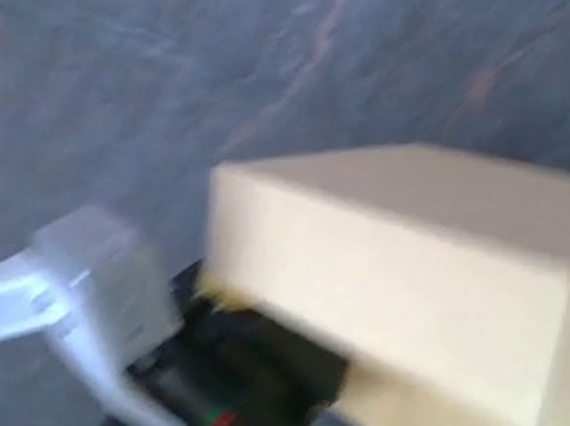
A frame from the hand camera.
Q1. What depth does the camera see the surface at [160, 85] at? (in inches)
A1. 21.8

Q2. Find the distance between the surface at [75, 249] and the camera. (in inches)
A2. 9.5

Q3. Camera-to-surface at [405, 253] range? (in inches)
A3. 8.0

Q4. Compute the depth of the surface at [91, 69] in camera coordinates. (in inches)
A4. 25.1

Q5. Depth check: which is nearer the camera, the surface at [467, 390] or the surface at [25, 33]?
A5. surface at [467, 390]

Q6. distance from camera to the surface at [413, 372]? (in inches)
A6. 7.9

